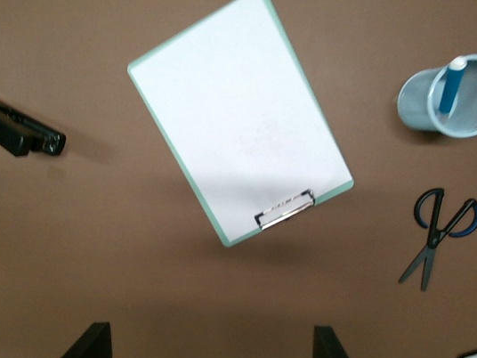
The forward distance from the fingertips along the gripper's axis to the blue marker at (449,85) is 25.2 cm.
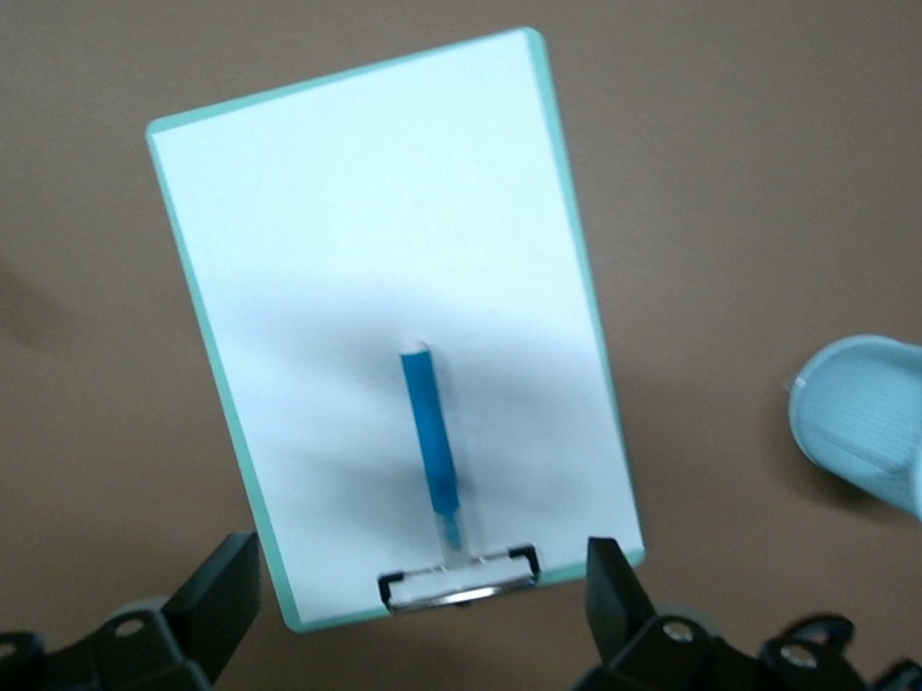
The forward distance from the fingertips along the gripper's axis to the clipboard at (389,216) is 15.9 cm.
